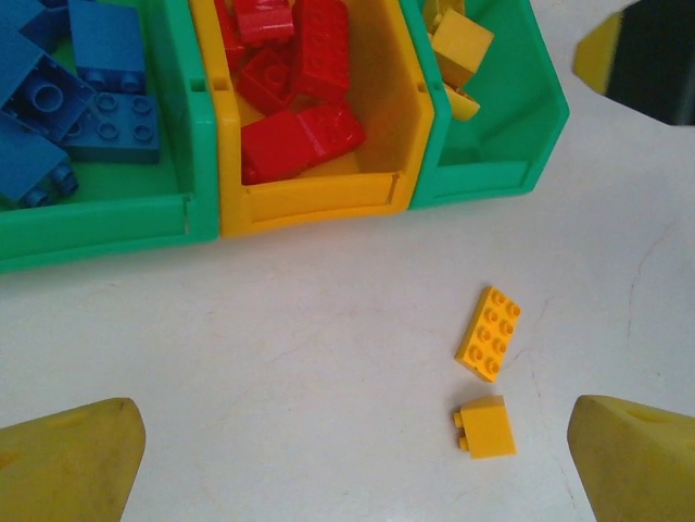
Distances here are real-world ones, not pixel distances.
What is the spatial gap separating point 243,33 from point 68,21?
9.0 centimetres

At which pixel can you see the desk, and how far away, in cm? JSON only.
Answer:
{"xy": [272, 359], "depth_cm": 24.8}

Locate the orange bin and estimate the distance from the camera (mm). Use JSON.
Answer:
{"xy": [315, 201], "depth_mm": 238}

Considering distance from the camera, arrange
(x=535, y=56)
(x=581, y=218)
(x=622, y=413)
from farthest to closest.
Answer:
(x=581, y=218), (x=535, y=56), (x=622, y=413)

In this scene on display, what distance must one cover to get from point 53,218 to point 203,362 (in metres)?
0.102

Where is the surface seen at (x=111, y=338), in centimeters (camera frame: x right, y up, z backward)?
(-12.1, -4.0, -21.6)

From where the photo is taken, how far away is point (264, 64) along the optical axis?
260 millimetres

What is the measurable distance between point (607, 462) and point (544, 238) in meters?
0.319

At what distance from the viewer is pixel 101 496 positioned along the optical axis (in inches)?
3.18

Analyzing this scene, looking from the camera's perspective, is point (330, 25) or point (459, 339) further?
point (459, 339)

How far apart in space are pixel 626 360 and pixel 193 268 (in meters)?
0.373

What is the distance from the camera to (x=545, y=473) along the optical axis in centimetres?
31.2

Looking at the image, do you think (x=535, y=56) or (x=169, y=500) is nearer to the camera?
(x=169, y=500)

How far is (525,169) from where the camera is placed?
316mm

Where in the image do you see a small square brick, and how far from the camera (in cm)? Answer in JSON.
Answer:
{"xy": [485, 426], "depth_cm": 27.7}

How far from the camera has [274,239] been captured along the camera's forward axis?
26.6 centimetres

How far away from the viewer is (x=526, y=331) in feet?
1.102

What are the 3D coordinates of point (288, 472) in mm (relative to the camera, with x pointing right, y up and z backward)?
(-33, -118, -237)

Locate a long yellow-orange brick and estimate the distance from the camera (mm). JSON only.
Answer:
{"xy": [489, 332], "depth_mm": 304}

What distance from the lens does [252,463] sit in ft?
0.756

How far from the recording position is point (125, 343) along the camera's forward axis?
21.8 cm
